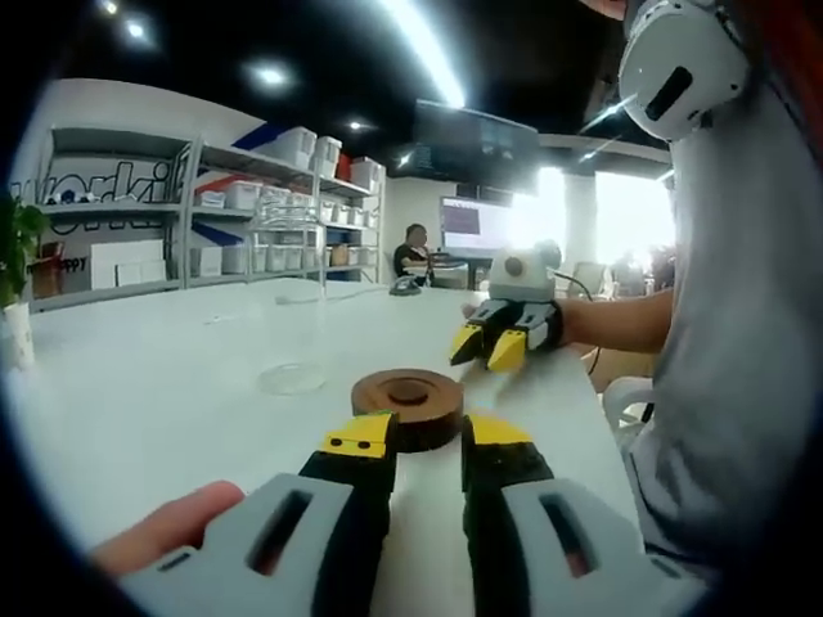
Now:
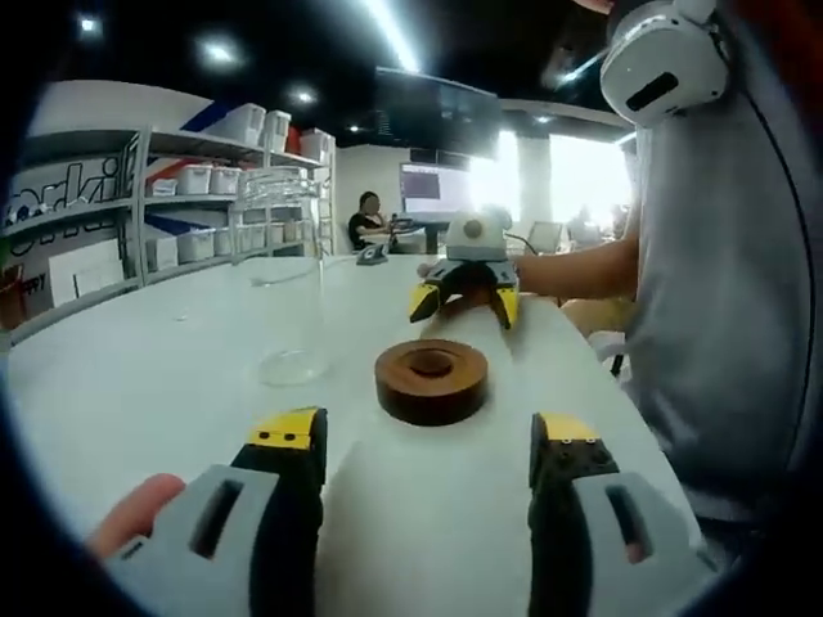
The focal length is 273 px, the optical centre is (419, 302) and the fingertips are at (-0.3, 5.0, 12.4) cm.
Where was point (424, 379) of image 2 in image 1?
[398, 406]
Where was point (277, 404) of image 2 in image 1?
[272, 412]
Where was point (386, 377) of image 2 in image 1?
[358, 399]
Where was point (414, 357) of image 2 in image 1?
[393, 385]
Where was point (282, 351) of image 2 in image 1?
[282, 364]
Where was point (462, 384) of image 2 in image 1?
[435, 413]
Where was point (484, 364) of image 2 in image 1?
[459, 396]
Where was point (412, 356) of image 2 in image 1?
[390, 384]
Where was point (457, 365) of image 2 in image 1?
[431, 395]
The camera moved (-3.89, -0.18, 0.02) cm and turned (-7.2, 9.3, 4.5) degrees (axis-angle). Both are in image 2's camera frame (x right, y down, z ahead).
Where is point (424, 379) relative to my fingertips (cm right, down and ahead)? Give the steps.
In image 1: (398, 406)
Lens distortion: small
Without the rotation = (398, 406) rotated by (7.2, -9.3, -4.5) degrees = (361, 373)
Disparity in x = 361 − 424 = -63 px
Pixels from centre = 361 − 419 = -58 px
Depth = (focal length × move right − pixels from centre × move ahead) / disparity = (273 × (-3.89) − (-58) × 0.02) / (-63) = (-1061.97 − (-1.16)) / (-63) = -1060.81 / (-63) = 16.8 cm
Right of the camera ≈ 0.3 cm
Down from the camera ≈ 4.9 cm
From the fingertips = (right, down, depth) − fingertips = (0.3, 4.9, 16.8) − (-0.3, 5.0, 12.4) = (0.6, -0.1, 4.4) cm
Would the fingertips close on that exact spot? no
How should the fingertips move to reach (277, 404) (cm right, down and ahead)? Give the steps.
In image 1: (272, 412)
Lens distortion: too large to triangulate
Depth ≈ 16.6 cm
Right of the camera ≈ -10.2 cm
Down from the camera ≈ 7.3 cm
From the fingertips = (right, down, depth) − fingertips = (-10.2, 7.3, 16.6) − (-0.3, 5.0, 12.4) = (-9.9, 2.3, 4.2) cm
Would the fingertips close on that exact spot? no
